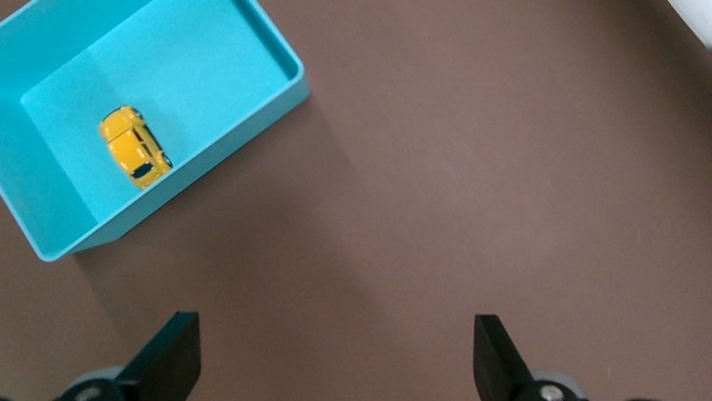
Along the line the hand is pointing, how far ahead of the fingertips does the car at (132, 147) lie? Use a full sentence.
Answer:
Counting only the direction the gripper points, the car at (132, 147) is ahead of the jaw tips by 36.5cm.
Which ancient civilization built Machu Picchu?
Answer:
The Inca civilization built Machu Picchu.
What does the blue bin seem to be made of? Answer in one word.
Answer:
Plastic
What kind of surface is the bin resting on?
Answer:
A plain brown surface.
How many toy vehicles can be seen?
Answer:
There is one toy vehicle.
